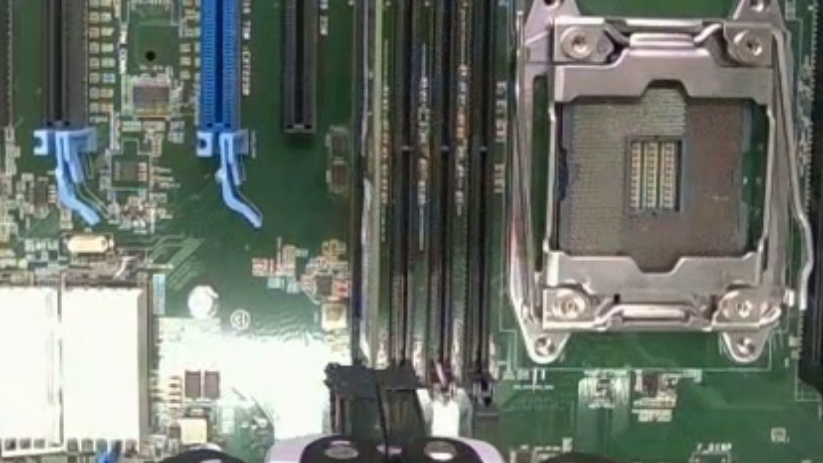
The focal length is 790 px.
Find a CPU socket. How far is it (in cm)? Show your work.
Pixel: (658, 219)
Endpoints: (660, 20), (660, 330)
Span in the image = 330 − 20 = 310 px
Physical span ≈ 8.3 cm
Depth = focal length × physical span ÷ span in the image = 790 × 8.3 ÷ 310 = 21.2 cm
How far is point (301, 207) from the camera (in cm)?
21.2
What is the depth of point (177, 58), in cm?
20.9
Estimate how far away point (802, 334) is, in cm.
21.5
